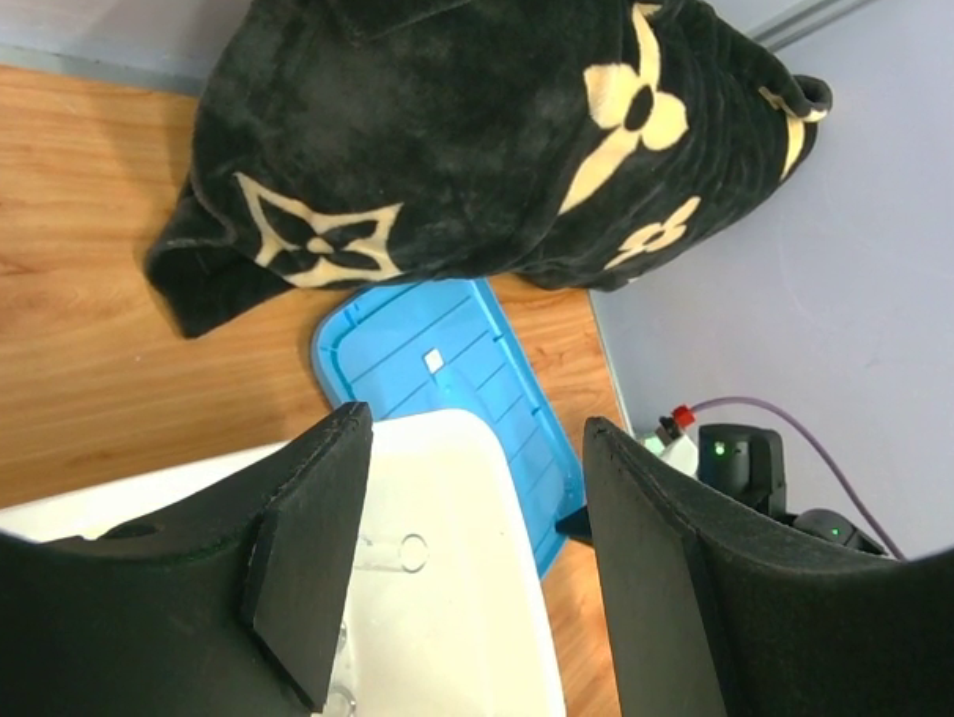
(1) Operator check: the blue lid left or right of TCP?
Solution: left
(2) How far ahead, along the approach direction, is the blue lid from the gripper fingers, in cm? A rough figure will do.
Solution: 30 cm
